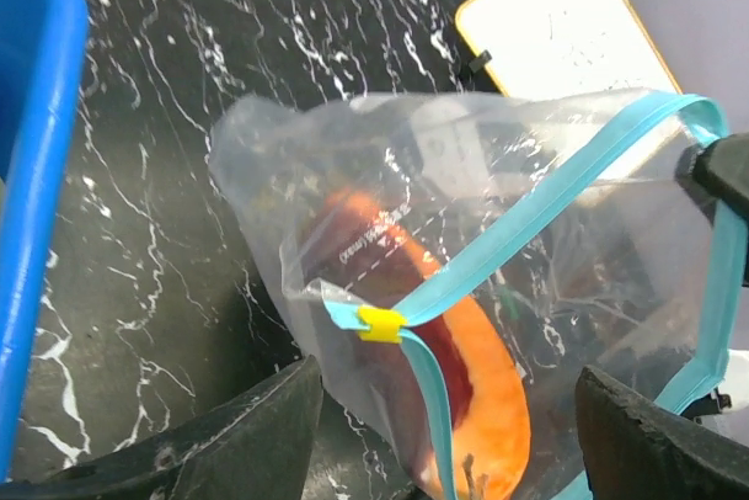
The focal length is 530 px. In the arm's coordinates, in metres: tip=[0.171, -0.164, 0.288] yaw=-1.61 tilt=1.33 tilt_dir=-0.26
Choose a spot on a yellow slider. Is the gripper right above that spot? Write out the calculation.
Yellow slider: pixel (380, 323)
Going straight down, the gripper lands at: (169, 442)
Error right in the image ≈ -0.010 m (measured in the arm's xy plane; from this camera angle, the point appears right of the landing spot)
Error up in the image ≈ 0.016 m
Image right, in the arm's axes = (cos(yaw), sin(yaw)) = (cos(-1.61), sin(-1.61)) = (-0.039, -0.999)
Image up, in the arm's axes = (-sin(yaw), cos(yaw)) = (0.999, -0.039)
Move = error right × image right + error up × image up = -0.010 × (-0.039, -0.999) + 0.016 × (0.999, -0.039) = (0.016, 0.009) m
New position = tip + move = (0.171, -0.164) + (0.016, 0.009) = (0.187, -0.155) m
Distance to move = √(0.016² + 0.009²) = 0.018 m
Lined up (within 0.02 m)? 0.018 < 0.02, so yes
